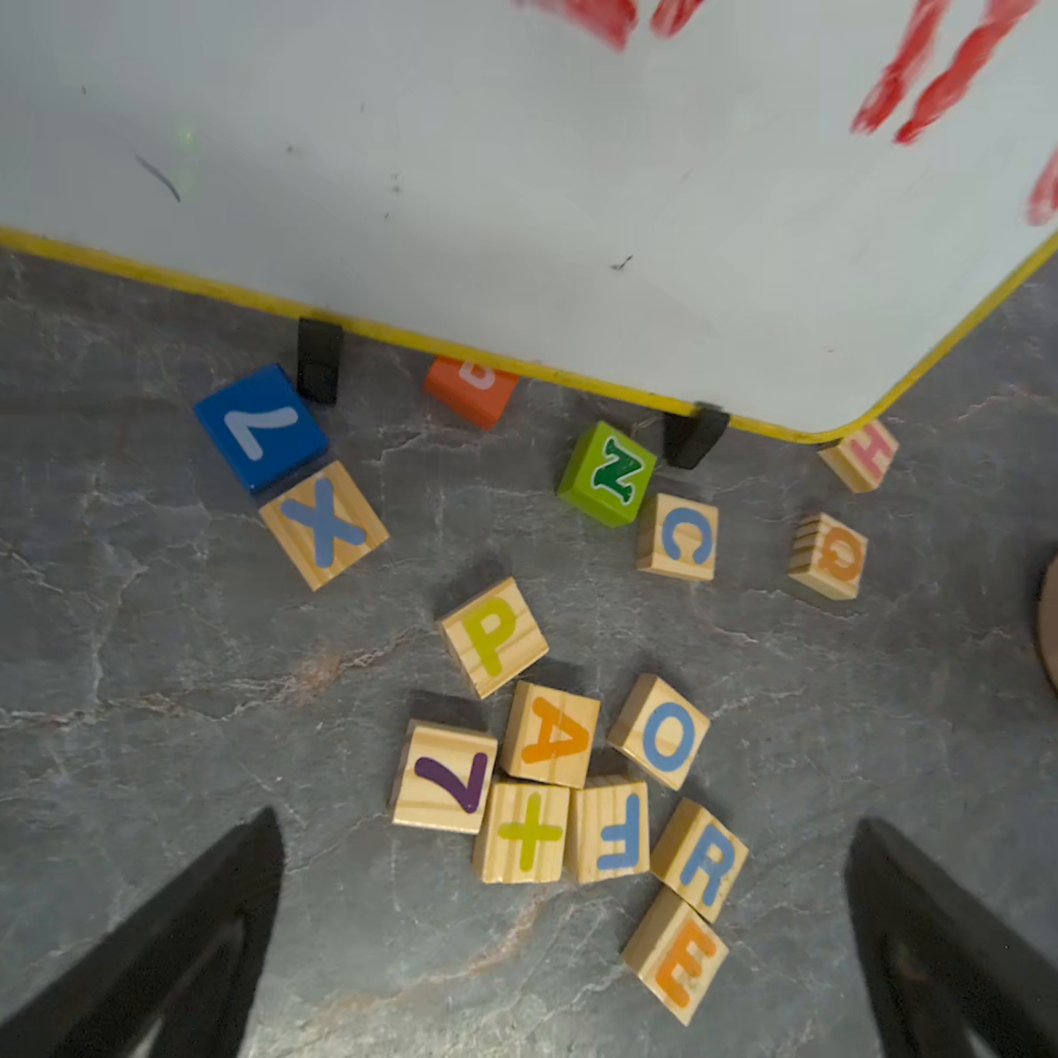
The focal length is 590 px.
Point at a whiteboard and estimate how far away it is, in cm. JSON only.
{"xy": [635, 218], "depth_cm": 18.5}
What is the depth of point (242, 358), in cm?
20.3
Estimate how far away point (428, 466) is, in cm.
22.3
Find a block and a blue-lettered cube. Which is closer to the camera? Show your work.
Block: at (494, 637), depth: about 20.9 cm
Blue-lettered cube: at (264, 431), depth: about 18.9 cm
Comparison: 18.9 < 20.9
Closer to the camera: blue-lettered cube
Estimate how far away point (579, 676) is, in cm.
23.5
